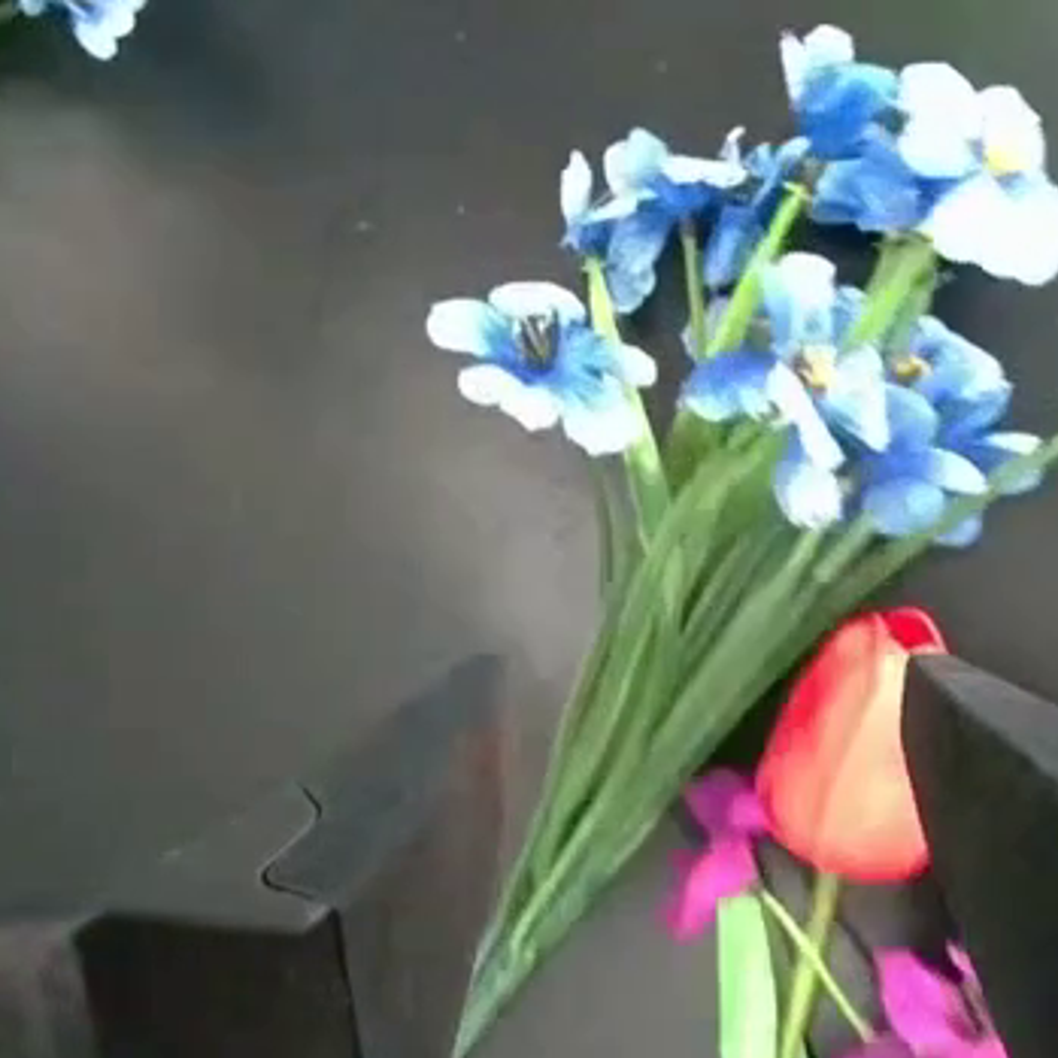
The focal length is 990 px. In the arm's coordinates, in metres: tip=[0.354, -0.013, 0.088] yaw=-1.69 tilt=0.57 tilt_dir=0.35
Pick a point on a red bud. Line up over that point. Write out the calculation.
Red bud: pixel (844, 744)
Spot straight below the gripper: (805, 692)
Gap right in the image: about 0.007 m
Gap up in the image: about -0.009 m
Image right, in the arm's axes = (cos(yaw), sin(yaw)) = (cos(-1.69), sin(-1.69)) = (-0.119, -0.993)
Image up, in the arm's axes = (-sin(yaw), cos(yaw)) = (0.993, -0.119)
Move = gap right * image right + gap up * image up = 0.007 * (-0.119, -0.993) + (-0.009) * (0.993, -0.119) = (-0.010, -0.006) m
Target = tip + move = (0.354, -0.013) + (-0.010, -0.006) = (0.344, -0.019) m
Distance to move = sqrt((-0.010)^2 + (-0.006)^2) = 0.012 m
Already lined up (within 0.02 m)? 0.012 < 0.02, so yes
